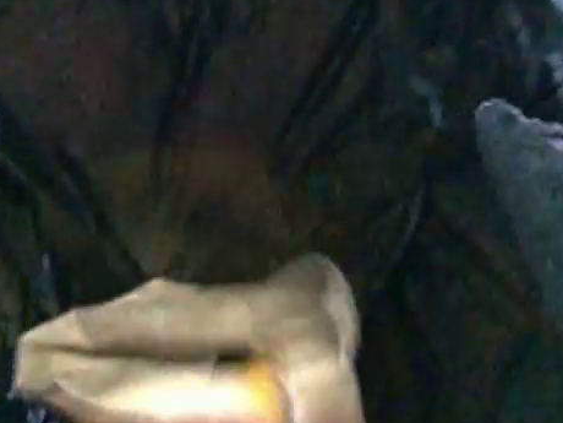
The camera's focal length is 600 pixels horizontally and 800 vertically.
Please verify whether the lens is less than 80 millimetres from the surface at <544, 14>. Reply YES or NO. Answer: NO.
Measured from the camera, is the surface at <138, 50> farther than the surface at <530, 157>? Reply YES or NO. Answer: YES.
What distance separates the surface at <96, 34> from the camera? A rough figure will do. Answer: ~214 millimetres.
